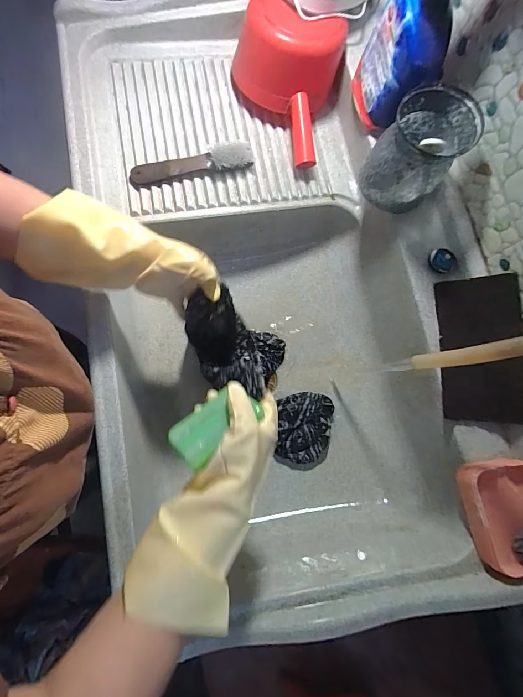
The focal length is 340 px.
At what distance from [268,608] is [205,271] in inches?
16.78

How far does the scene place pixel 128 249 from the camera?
0.39 meters

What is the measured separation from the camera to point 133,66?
1.877 feet

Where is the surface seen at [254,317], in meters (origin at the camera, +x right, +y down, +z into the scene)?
(-0.021, -0.066, 0.689)

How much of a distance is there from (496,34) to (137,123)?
50.9cm

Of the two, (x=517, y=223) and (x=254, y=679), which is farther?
(x=254, y=679)

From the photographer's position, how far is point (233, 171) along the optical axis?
56.4 centimetres

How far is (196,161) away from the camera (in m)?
0.55

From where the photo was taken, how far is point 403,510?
59.6 cm

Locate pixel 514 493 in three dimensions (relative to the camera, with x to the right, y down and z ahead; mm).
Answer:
(303, 173, 465)

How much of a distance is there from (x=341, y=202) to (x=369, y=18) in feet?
0.99

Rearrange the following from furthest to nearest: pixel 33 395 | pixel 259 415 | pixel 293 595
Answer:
pixel 293 595 > pixel 259 415 > pixel 33 395

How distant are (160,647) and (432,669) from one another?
0.53 m

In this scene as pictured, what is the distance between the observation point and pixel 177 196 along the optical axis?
1.802ft

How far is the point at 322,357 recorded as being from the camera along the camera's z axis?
0.69m

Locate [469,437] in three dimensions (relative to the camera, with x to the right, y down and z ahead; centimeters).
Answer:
(27.0, 11.5, 49.5)

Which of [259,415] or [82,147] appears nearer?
[259,415]

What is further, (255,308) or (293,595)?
(255,308)

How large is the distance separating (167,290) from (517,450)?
0.50 m

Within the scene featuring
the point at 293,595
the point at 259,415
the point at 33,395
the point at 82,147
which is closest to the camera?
the point at 33,395

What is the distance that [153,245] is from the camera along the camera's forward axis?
40.6 cm

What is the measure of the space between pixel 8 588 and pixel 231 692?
19.28 inches

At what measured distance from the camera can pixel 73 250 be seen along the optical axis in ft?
1.18
